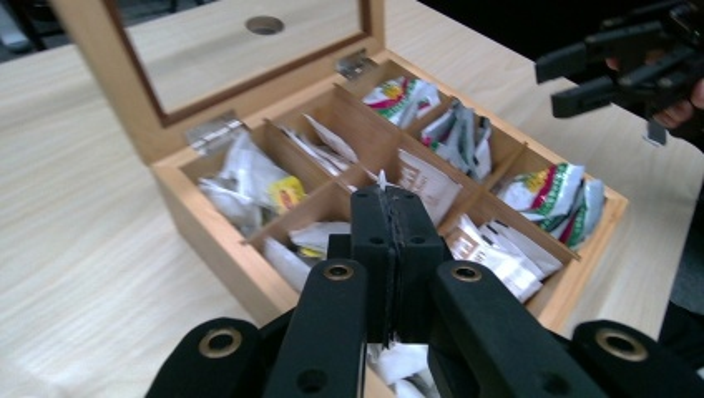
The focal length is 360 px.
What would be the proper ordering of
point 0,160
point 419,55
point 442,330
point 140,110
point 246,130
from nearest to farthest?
point 442,330
point 140,110
point 246,130
point 0,160
point 419,55

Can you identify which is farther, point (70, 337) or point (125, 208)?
point (125, 208)

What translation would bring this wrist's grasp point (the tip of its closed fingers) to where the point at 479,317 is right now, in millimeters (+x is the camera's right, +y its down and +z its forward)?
(12, 12, -53)

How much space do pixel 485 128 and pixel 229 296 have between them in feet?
0.76

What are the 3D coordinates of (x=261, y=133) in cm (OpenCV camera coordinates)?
(-6.3, -4.6, 25.2)

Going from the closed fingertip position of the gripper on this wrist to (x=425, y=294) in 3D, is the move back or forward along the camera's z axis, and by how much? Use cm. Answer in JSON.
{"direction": "back", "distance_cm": 3.3}

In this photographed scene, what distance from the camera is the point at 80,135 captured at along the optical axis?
0.32m

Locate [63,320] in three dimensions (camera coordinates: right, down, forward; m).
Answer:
(-0.182, 0.077, 0.225)

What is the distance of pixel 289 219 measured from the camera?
21.3 cm

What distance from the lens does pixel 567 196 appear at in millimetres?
243

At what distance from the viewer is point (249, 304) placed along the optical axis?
224mm

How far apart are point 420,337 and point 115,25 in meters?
0.20

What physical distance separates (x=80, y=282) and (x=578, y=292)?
0.31 meters

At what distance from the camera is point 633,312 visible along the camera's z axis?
0.28 metres

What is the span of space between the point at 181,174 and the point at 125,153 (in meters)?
0.14

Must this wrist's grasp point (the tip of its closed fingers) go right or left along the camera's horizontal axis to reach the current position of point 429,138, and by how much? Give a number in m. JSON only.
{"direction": "right", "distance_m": 0.047}

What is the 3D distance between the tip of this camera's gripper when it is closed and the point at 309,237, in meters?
0.10

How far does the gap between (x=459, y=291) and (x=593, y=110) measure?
0.909 feet

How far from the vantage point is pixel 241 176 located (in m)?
0.22

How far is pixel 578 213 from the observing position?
250 millimetres

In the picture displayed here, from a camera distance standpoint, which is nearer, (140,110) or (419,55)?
(140,110)

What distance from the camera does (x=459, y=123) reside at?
279 mm

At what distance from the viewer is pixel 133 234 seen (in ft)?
0.88

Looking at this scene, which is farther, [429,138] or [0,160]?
[0,160]

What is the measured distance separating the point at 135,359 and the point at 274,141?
0.16m

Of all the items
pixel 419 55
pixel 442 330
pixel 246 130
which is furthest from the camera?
pixel 419 55

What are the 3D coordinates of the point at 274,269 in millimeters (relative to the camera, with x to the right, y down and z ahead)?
(-42, 38, 197)
